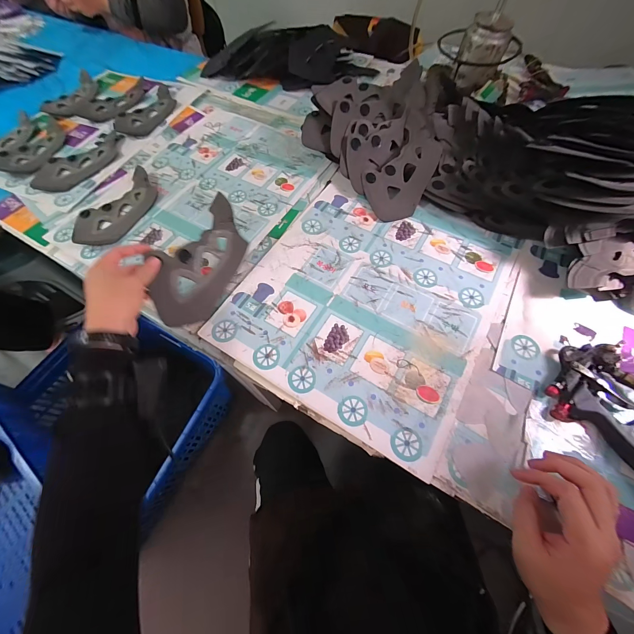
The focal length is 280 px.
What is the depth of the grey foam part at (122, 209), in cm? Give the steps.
Edges: (75, 244), (154, 180)
Physical size ~ 20.7 cm
Size in the image = sqrt((154 - 75)**2 + (244 - 180)**2) = 102 px
Depth = focal length * physical size / size in the image = 280 * 20.7 / 102 = 56.8 cm
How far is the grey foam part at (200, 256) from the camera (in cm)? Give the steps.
Edges: (155, 309), (238, 232)
Physical size ~ 18.7 cm
Size in the image = sqrt((238 - 155)**2 + (309 - 232)**2) = 113 px
Depth = focal length * physical size / size in the image = 280 * 18.7 / 113 = 46.3 cm
